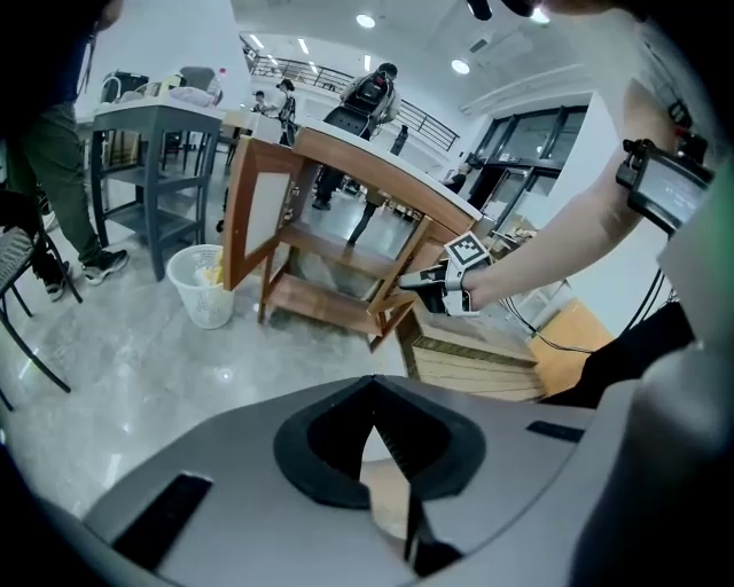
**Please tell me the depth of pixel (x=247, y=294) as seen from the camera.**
roughly 76.2cm

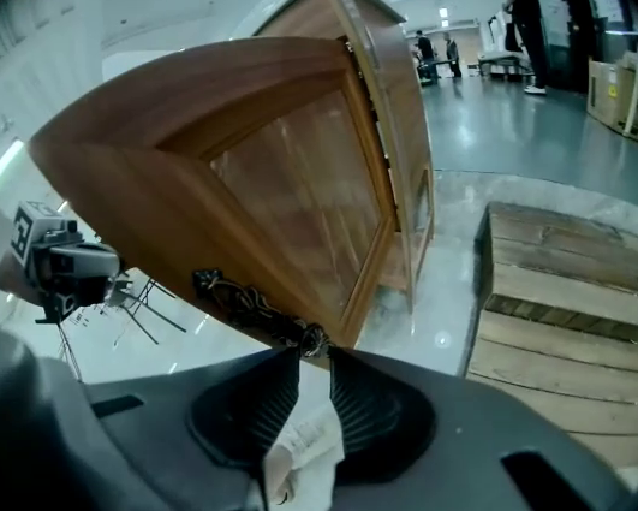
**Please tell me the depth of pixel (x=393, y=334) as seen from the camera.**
roughly 54.4cm

